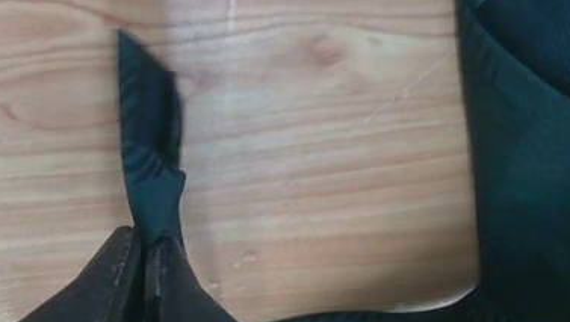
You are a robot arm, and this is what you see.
Prompt: Which is the more faraway one, the spot at (61, 14) or the spot at (294, 313)?
Response: The spot at (294, 313) is farther.

Prompt: How far into the scene is the spot at (5, 117), counting from the camera? A rough figure will do.
Response: Depth: 14 cm.

Prompt: I need to know if the spot at (393, 165) is closer than 7.4 cm to the camera. (yes/no)
Response: no

Prompt: Answer this for the image: the spot at (164, 29) closer to the camera than the spot at (566, 271)? (yes/no)
Response: yes

Prompt: What's the distance between the spot at (164, 29) and the spot at (396, 50)? A rough figure will do.
Response: Looks like 6 cm.

